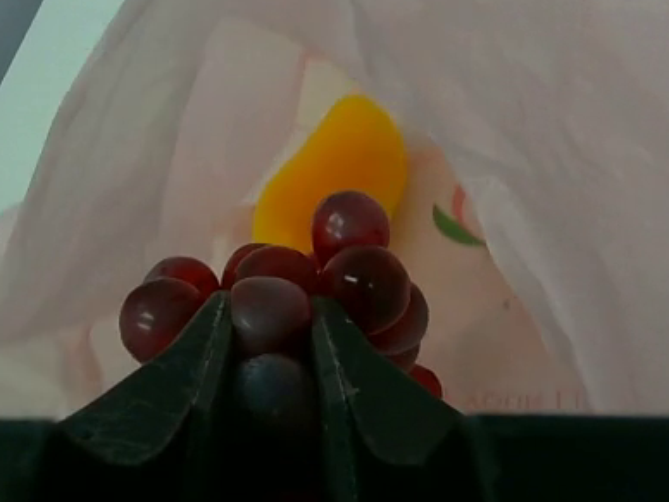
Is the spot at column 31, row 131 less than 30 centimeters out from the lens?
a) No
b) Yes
a
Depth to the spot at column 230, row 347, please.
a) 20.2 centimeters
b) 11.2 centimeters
b
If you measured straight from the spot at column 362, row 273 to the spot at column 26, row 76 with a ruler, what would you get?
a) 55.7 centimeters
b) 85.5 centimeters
a
